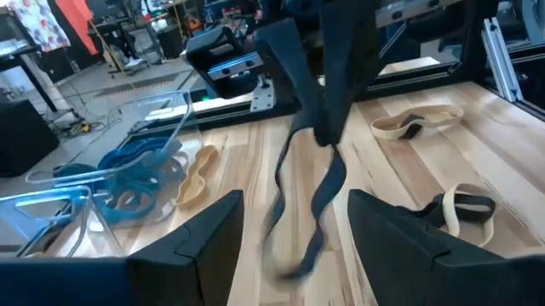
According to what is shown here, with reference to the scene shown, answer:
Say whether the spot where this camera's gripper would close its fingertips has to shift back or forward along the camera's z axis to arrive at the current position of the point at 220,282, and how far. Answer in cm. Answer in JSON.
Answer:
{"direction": "back", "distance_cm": 3.4}

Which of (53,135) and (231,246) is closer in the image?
(231,246)

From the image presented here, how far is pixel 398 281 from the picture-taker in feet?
0.238

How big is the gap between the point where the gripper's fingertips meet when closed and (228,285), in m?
0.041

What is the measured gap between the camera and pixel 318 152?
444 mm

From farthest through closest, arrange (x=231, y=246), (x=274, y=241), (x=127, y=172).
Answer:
(x=127, y=172), (x=274, y=241), (x=231, y=246)

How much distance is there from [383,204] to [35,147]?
3.736 meters

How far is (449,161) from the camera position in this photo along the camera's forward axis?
0.363m

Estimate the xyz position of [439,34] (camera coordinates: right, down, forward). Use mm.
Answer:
(108, -79, 178)

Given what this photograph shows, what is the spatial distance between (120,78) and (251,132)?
5285 mm

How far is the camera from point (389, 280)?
77mm

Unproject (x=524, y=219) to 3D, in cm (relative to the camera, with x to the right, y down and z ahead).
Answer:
(24.8, 6.4, 27.1)

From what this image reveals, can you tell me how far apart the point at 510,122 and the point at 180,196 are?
500 millimetres

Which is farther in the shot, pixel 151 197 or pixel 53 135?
pixel 53 135

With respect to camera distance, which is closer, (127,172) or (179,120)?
(127,172)

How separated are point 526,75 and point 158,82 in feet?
15.062

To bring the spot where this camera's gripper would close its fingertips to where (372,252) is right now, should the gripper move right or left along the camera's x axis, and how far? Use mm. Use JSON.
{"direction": "right", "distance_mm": 21}

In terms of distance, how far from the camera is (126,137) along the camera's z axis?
622 millimetres

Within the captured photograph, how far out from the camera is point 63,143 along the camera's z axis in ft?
10.435

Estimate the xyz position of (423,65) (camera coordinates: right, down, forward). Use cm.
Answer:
(33.9, -20.5, 62.2)

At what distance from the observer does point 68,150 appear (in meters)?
3.007

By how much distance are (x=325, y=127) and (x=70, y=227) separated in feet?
1.507

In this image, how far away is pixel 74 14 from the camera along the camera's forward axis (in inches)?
168.27

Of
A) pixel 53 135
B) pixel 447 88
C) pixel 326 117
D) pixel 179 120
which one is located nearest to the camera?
pixel 326 117

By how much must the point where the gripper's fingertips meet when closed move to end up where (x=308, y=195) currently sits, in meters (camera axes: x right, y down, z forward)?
(0.035, 0.035, 0.257)

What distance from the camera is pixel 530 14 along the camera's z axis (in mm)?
1465

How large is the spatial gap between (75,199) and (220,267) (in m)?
0.324
